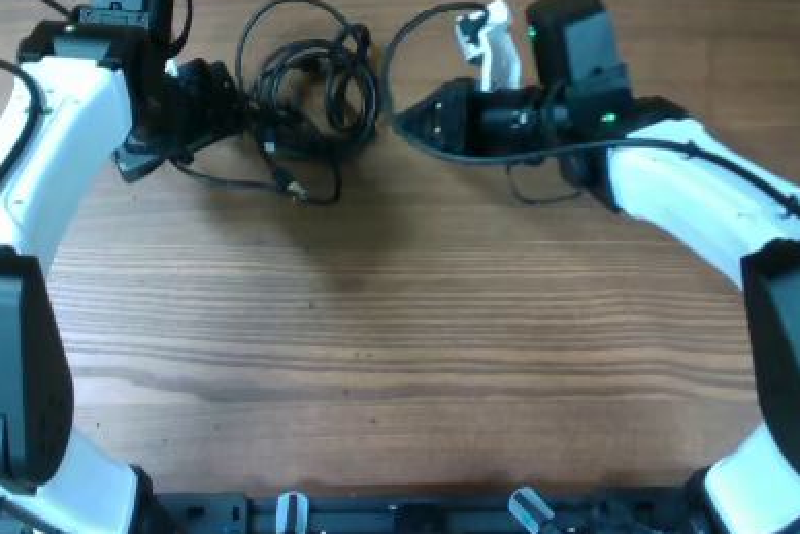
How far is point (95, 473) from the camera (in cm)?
62.8
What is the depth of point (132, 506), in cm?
68.5
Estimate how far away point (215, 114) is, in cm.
78.5
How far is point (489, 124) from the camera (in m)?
0.774
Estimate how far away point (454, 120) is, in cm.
79.3
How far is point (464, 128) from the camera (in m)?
0.761
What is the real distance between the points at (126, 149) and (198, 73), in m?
0.088
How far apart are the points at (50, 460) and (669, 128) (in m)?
0.431
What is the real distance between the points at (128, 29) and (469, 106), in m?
0.281
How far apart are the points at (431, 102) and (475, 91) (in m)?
0.057
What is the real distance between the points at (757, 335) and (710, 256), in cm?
8.7
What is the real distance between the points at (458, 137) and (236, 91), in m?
0.196
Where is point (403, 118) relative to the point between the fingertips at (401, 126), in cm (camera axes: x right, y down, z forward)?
0.1, -0.7, -1.3
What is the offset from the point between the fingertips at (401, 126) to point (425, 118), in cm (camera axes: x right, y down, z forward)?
2.2, -0.7, -0.8
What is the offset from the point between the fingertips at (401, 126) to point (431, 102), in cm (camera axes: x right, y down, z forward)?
2.6, -1.9, -4.2
